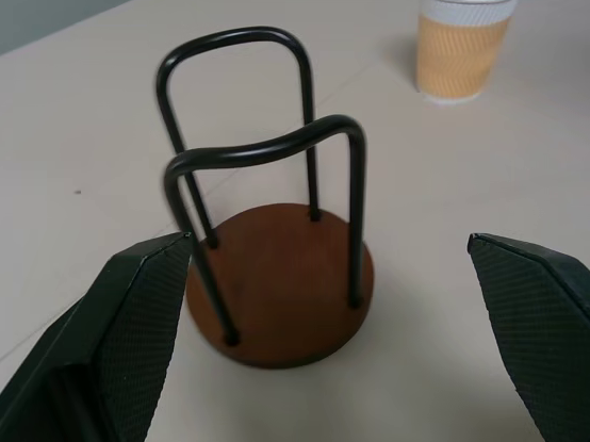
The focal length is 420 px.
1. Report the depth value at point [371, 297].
232 millimetres
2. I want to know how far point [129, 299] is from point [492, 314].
78 millimetres
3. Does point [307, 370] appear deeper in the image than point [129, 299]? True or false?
true
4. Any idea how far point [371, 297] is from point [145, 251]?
170 millimetres
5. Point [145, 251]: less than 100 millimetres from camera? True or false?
true
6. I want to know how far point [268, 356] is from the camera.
211 millimetres
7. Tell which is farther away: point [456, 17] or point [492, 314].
point [456, 17]
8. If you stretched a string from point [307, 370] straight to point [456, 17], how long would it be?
268 millimetres
